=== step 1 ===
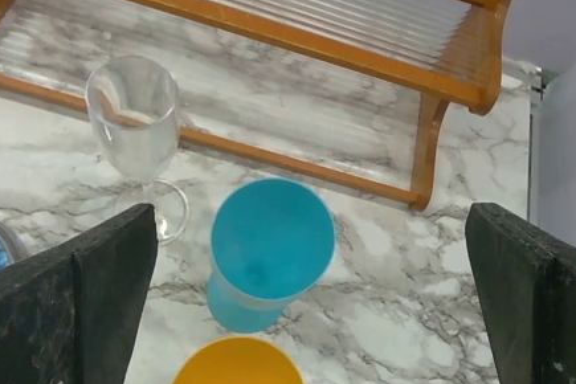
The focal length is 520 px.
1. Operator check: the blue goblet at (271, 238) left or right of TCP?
Left.
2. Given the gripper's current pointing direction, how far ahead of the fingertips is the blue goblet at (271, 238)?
Around 5.0 inches.
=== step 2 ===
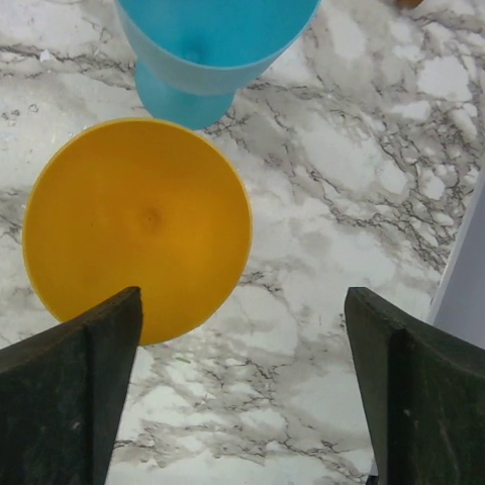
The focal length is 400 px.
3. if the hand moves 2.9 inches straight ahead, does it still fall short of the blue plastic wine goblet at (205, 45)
Yes.
